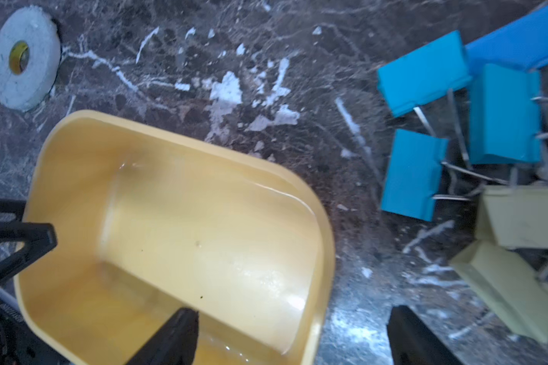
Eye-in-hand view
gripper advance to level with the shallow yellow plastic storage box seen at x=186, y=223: 5.1 inches.
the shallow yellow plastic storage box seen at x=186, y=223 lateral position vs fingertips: 3.8 inches to the left.
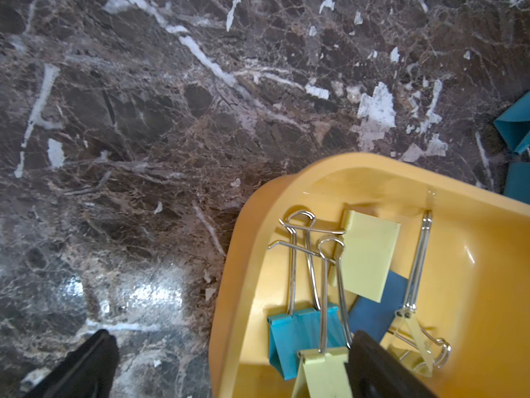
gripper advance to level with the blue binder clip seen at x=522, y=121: 6.0 inches.
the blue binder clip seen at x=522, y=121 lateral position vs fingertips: 9.5 inches to the right.
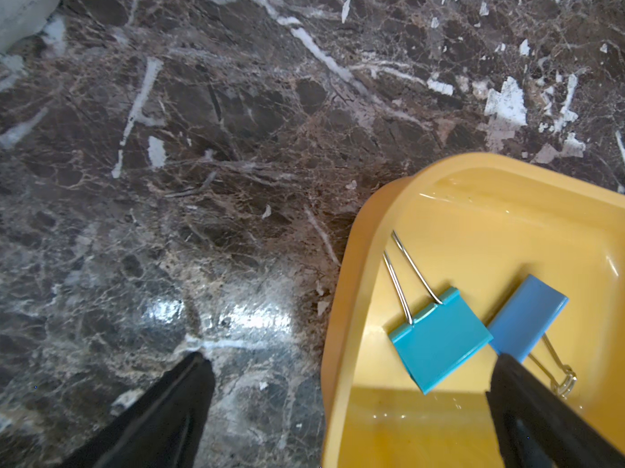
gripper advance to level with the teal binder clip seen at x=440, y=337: 2.3 inches.
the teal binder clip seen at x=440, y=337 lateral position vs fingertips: 2.0 inches to the right.
